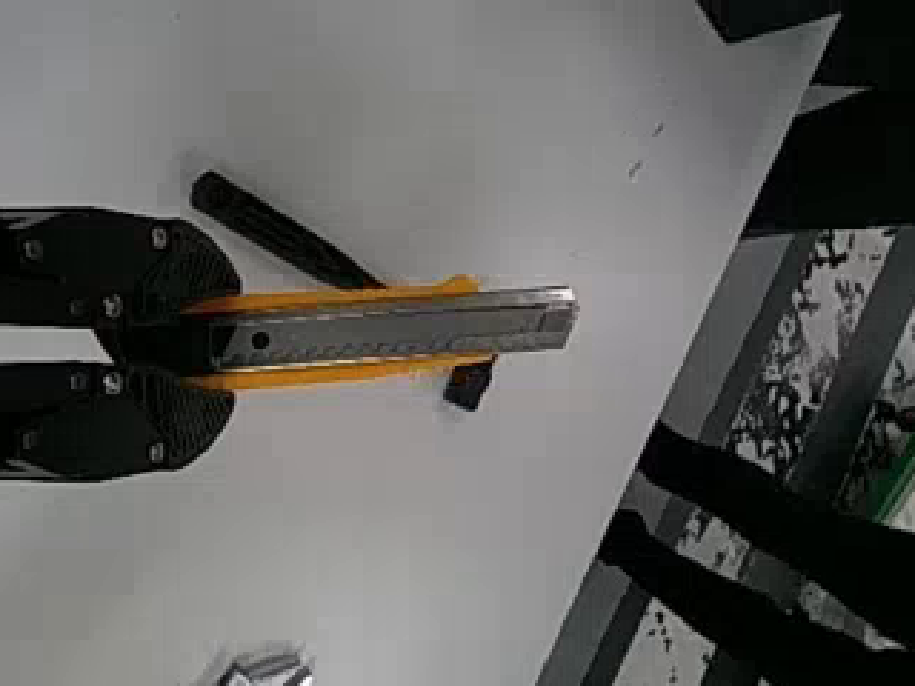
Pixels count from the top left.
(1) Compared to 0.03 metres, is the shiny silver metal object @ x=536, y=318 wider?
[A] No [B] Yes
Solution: A
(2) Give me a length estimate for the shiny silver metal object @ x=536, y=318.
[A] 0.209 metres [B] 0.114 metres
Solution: B
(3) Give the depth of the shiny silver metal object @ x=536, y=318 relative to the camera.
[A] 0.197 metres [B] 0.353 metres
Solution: A
